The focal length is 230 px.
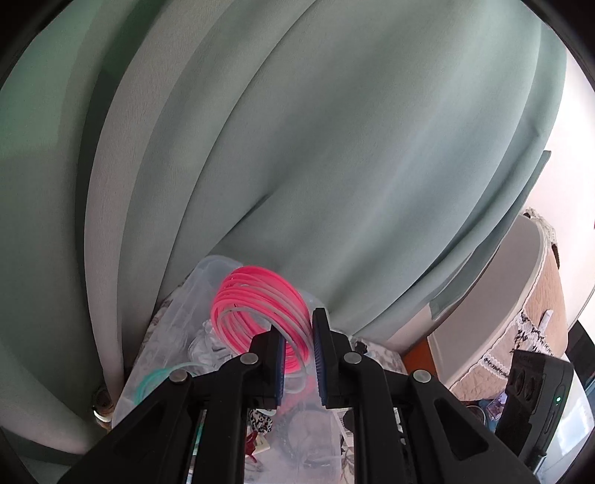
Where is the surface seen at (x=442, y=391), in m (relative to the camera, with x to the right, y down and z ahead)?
(0.048, 0.044, 0.052)

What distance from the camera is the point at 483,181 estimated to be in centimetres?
30.1

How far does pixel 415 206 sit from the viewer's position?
0.367 metres

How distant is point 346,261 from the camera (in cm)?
43.6

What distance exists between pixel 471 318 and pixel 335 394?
1.915 feet

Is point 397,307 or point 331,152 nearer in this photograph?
point 331,152

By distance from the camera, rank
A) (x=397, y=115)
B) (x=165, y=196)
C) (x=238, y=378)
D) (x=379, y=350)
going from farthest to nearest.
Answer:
(x=379, y=350) → (x=397, y=115) → (x=165, y=196) → (x=238, y=378)

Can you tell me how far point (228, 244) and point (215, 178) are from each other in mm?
142

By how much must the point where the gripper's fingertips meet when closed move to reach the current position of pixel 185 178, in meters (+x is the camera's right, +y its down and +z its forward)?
(-0.133, -0.128, 0.113)

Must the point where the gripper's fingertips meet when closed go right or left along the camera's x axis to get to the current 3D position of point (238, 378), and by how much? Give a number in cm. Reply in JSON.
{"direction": "left", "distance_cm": 1.8}

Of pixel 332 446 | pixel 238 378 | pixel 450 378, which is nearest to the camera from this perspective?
pixel 238 378

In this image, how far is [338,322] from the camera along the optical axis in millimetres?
531

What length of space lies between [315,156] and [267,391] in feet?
0.988

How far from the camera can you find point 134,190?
0.182m

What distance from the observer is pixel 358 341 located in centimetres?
56.2

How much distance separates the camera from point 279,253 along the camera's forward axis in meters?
0.410

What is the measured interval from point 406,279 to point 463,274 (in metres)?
0.162

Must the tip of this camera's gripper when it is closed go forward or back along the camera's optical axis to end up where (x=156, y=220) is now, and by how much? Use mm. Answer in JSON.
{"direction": "forward", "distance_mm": 109}

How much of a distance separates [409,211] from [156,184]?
1.305 ft

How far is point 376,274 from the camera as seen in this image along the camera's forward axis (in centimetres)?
44.1

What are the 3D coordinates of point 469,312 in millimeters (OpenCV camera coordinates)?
(451, 147, 451)

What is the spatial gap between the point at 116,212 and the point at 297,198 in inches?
9.90

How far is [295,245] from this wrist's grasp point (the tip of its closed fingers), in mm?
272

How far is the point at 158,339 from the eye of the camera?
319mm

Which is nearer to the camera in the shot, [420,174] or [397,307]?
[420,174]

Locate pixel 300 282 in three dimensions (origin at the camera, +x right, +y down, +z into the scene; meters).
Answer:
(0.011, 0.054, 0.455)

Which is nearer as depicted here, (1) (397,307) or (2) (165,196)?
(2) (165,196)
